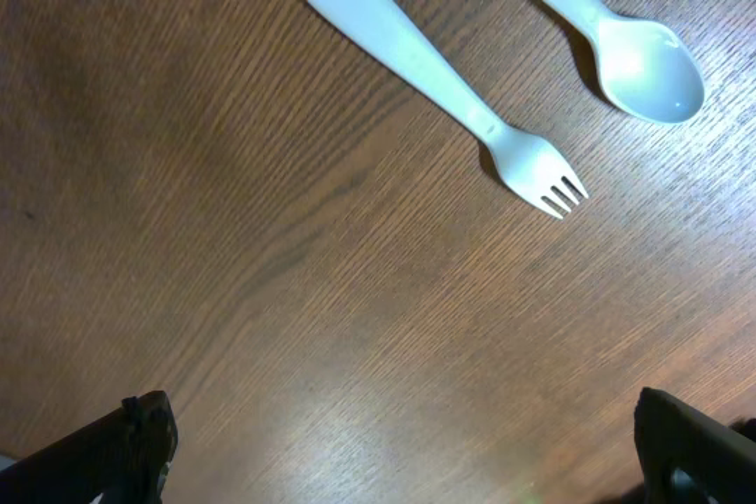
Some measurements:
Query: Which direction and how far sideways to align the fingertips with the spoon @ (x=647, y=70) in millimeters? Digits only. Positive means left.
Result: -104
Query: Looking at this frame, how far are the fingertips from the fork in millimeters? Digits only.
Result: 149
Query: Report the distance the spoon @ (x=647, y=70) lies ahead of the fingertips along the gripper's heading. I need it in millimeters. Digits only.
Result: 129
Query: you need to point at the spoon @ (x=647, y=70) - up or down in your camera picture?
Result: up
